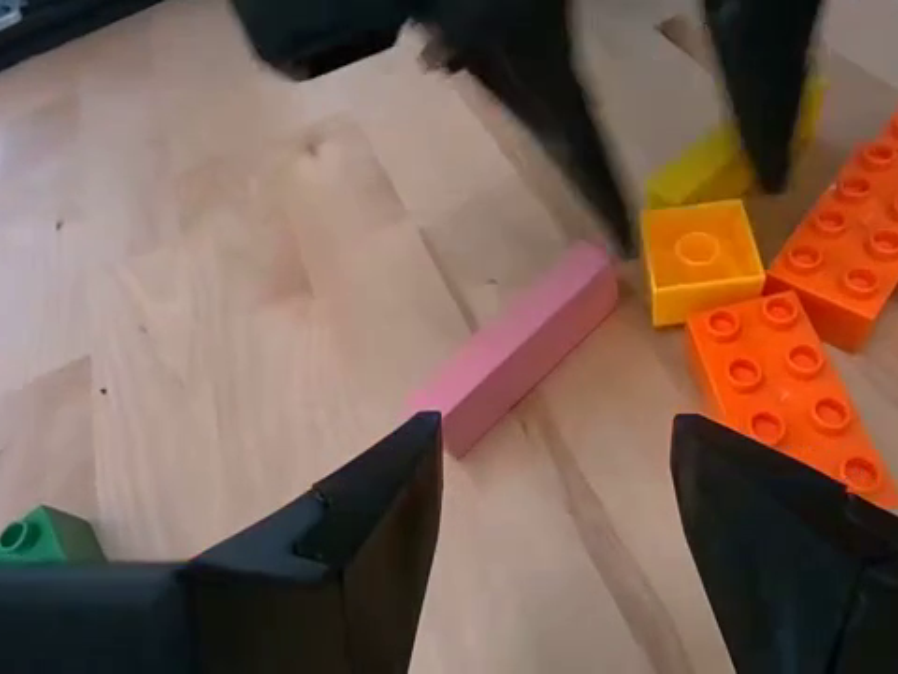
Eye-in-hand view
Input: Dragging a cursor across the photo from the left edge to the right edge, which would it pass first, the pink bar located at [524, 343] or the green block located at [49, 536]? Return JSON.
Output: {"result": "the green block"}
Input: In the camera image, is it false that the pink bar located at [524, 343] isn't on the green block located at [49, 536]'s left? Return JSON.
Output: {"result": "no"}
